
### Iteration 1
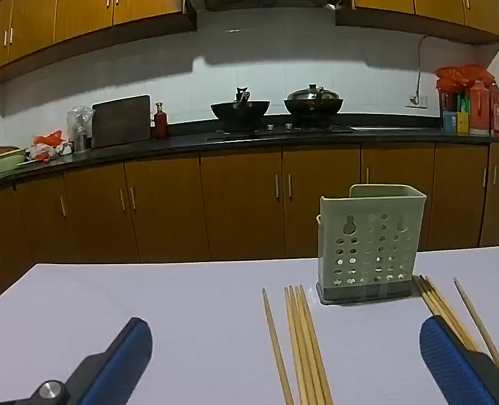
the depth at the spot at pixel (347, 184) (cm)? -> 153

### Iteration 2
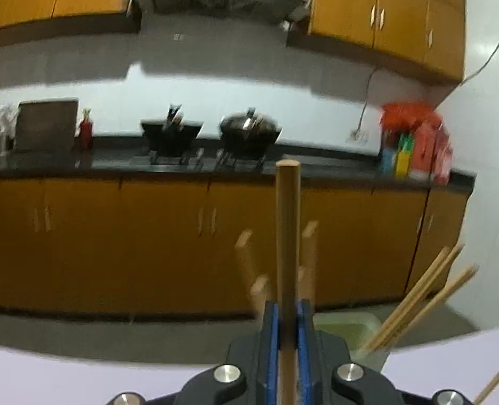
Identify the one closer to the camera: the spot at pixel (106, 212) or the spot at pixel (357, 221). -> spot at pixel (106, 212)
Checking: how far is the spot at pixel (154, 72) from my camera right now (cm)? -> 172
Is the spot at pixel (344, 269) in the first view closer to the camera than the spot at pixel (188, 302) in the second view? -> Yes.
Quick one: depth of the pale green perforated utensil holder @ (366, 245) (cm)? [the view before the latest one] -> 38
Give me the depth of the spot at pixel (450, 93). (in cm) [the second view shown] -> 187
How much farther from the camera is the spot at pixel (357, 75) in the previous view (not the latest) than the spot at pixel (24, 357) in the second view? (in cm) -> 157
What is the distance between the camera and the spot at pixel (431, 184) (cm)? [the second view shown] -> 163
